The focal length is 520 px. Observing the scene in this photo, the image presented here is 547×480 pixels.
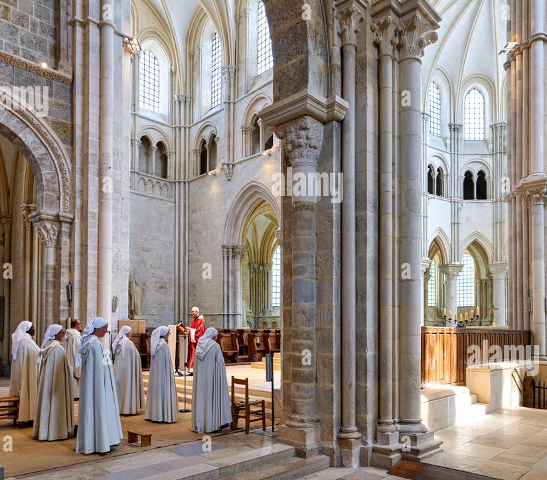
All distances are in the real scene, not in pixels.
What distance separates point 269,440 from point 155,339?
4.15m

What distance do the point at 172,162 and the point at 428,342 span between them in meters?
18.8

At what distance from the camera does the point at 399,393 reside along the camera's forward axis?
658cm

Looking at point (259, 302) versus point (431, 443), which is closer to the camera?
point (431, 443)

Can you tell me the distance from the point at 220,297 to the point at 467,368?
14.9 m

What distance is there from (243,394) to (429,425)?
354cm

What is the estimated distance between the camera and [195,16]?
25416mm

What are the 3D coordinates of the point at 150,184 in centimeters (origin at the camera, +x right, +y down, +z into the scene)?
(-581, -268, 2507)

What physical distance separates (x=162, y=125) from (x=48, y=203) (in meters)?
14.7

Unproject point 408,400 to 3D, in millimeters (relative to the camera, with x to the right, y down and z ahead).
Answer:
(1701, 2009, 6538)

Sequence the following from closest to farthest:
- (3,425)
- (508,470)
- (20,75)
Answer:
(508,470), (3,425), (20,75)

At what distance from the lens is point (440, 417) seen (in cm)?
825

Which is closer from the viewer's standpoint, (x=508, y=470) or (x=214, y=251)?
(x=508, y=470)

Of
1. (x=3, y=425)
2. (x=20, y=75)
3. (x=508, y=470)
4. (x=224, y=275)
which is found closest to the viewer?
(x=508, y=470)

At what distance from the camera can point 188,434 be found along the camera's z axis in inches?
285

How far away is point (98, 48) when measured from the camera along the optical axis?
1248cm

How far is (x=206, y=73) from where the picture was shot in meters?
25.7

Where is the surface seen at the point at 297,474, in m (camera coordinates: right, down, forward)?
(0.27, 2.60, 5.92)

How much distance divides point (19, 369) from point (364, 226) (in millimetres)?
6210

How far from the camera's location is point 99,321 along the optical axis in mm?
6623

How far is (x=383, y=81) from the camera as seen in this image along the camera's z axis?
673 centimetres

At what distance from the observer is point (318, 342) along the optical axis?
21.6 feet

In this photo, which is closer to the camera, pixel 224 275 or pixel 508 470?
pixel 508 470
